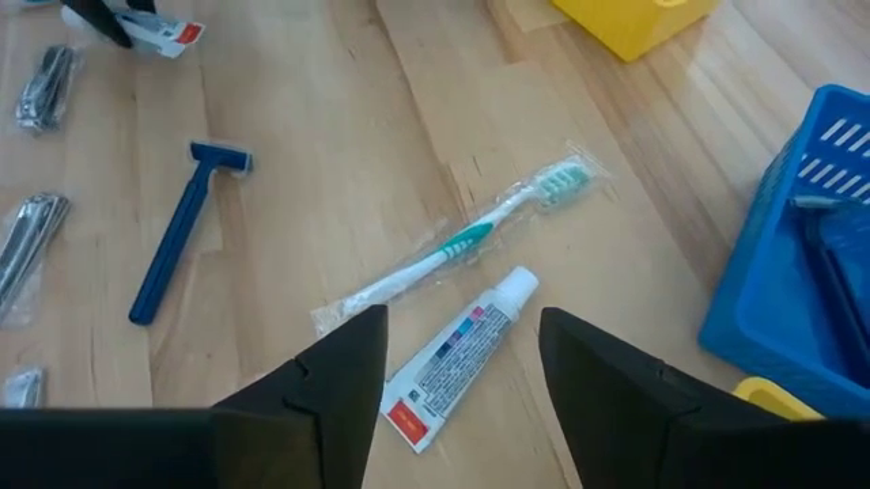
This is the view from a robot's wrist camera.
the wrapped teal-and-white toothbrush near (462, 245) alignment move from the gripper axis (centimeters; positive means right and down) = [1, 3]
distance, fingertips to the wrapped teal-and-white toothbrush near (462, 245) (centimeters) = 14
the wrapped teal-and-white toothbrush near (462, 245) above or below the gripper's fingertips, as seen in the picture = above
